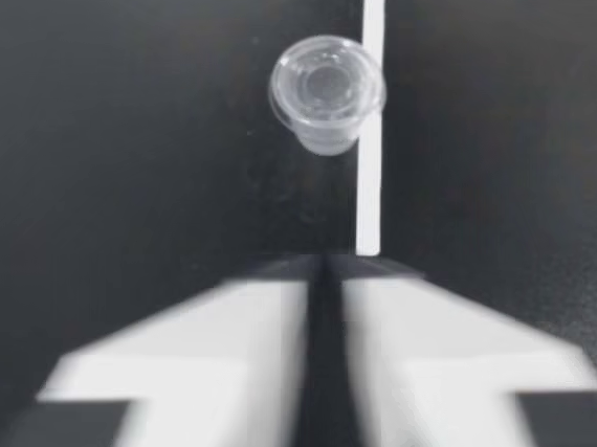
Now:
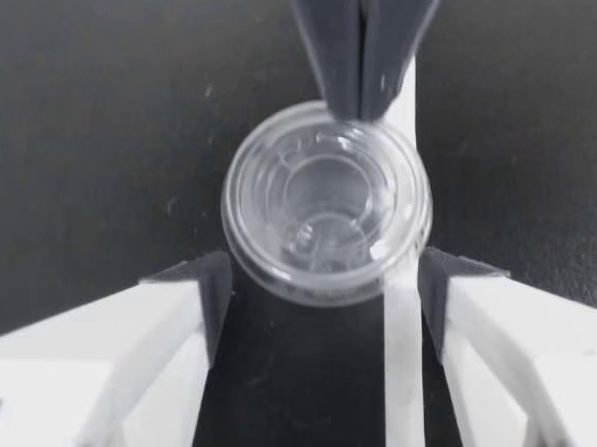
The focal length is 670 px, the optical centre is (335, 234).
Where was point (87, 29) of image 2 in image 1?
[181, 1]
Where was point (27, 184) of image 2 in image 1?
[147, 88]
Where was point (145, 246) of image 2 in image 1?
[219, 123]
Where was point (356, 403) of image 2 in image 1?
[340, 207]
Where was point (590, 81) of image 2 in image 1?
[487, 39]
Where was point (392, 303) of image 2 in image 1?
[363, 156]
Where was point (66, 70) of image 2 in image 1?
[169, 24]
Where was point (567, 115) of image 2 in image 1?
[472, 58]
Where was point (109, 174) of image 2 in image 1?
[197, 83]
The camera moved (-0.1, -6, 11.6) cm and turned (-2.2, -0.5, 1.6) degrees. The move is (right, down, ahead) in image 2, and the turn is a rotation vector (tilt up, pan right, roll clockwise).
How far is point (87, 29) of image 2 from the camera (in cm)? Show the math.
In image 1: (181, 1)
Lens distortion: small
Corrected for the turn = (181, 1) rotated by (2.2, 0.5, -1.6) degrees = (178, -23)
Disparity in x = 178 − 87 = 91 px
Pixels from centre = 178 − 335 = -157 px
Depth = (focal length × move right − pixels from centre × move ahead) / disparity = (670 × (-0.1) − (-157) × 11.6) / 91 = (-67 − (-1821.2)) / 91 = 1754.2 / 91 = 19.3 cm
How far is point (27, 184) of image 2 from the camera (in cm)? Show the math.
In image 1: (147, 88)
Lens distortion: small
Corrected for the turn = (147, 88) rotated by (2.2, 0.5, -1.6) degrees = (147, 66)
Disparity in x = 147 − 27 = 120 px
Pixels from centre = 147 − 335 = -188 px
Depth = (focal length × move right − pixels from centre × move ahead) / disparity = (670 × (-0.1) − (-188) × 11.6) / 120 = (-67 − (-2180.8)) / 120 = 2113.8 / 120 = 17.6 cm
